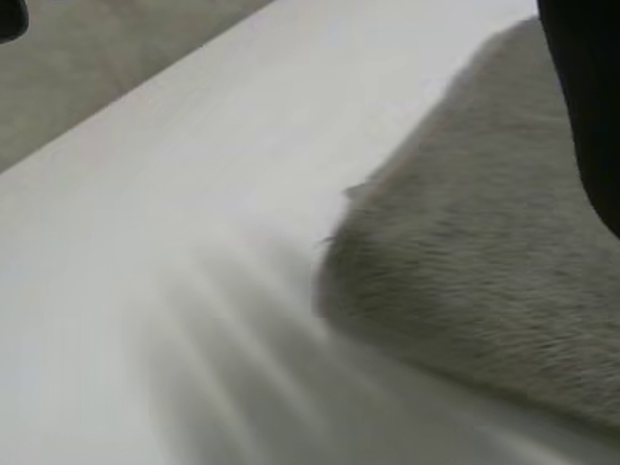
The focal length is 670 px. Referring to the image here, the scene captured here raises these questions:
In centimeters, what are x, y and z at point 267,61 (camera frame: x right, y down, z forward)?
(-3.7, -14.8, 56.5)

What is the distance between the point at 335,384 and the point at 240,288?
0.285 feet

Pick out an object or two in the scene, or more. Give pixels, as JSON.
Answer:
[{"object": "grey towel", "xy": [595, 284]}]

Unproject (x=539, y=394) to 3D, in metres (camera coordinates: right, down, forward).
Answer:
(0.071, 0.050, 0.216)

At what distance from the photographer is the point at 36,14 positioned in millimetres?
614

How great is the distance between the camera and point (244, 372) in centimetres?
27.9

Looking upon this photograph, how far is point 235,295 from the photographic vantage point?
32.2 cm

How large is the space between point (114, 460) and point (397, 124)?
0.232 m

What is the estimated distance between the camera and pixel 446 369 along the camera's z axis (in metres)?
0.241

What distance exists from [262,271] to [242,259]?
2.0 centimetres

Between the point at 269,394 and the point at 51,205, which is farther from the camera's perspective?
the point at 51,205

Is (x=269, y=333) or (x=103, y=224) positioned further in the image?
(x=103, y=224)

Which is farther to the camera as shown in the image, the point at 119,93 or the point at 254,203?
the point at 119,93

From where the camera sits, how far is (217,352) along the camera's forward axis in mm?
295

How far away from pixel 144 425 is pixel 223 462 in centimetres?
4.9

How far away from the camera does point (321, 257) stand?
31.5cm

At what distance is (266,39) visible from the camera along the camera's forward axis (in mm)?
618

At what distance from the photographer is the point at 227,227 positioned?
0.373 meters
